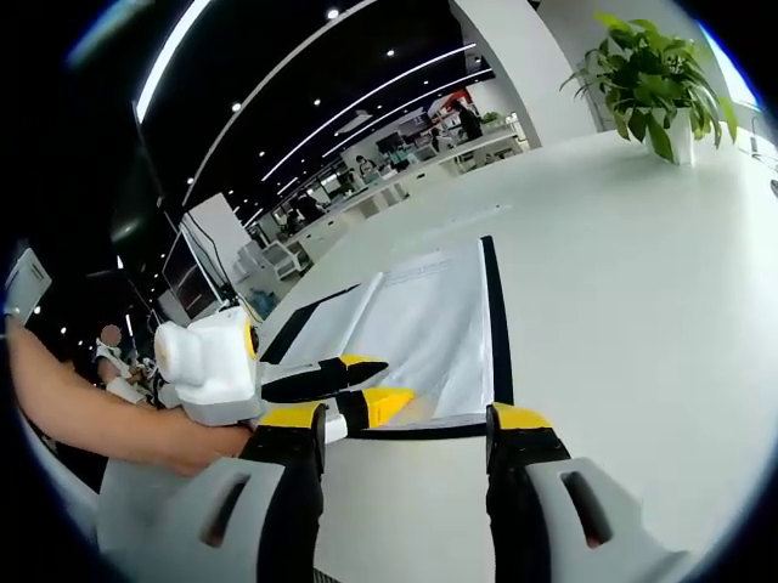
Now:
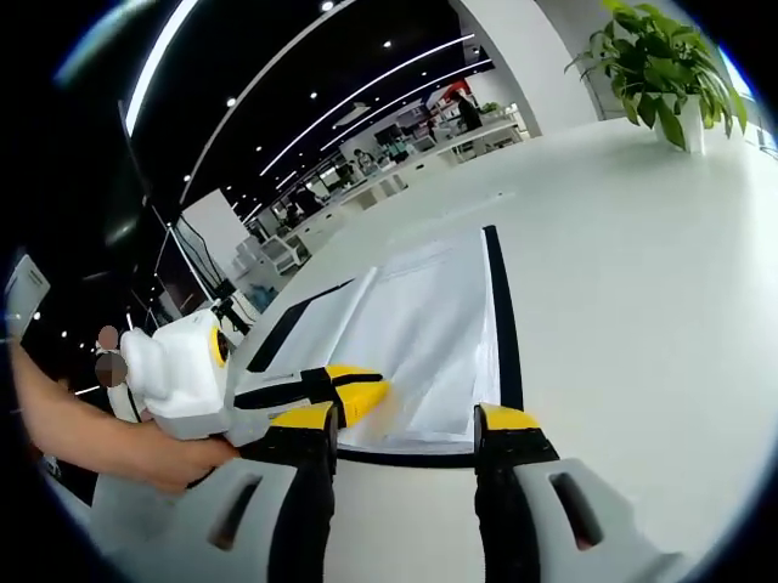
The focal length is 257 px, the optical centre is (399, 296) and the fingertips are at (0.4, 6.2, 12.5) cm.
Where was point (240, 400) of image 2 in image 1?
[266, 388]
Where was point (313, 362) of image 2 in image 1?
[326, 356]
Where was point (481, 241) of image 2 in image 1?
[479, 250]
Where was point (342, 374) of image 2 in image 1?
[356, 362]
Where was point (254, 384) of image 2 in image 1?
[277, 374]
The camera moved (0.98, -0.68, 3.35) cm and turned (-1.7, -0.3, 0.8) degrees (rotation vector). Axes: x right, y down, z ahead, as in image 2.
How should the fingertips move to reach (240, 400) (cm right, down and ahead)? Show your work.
In image 1: (266, 388)
Lens distortion: too large to triangulate
Depth by eye ~ 15.2 cm
Right of the camera ~ -11.8 cm
Down from the camera ~ 7.7 cm
From the fingertips = (right, down, depth) - fingertips = (-11.8, 7.7, 15.2) - (0.4, 6.2, 12.5) = (-12.2, 1.5, 2.7) cm
If I closed now, would that point be between the fingertips? no
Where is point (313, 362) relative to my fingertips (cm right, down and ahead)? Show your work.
In image 1: (326, 356)
Lens distortion: too large to triangulate
Depth by eye ~ 30.3 cm
Right of the camera ~ -10.9 cm
Down from the camera ~ 8.3 cm
From the fingertips = (right, down, depth) - fingertips = (-10.9, 8.3, 30.3) - (0.4, 6.2, 12.5) = (-11.3, 2.1, 17.8) cm
If I closed now, would that point be between the fingertips? no
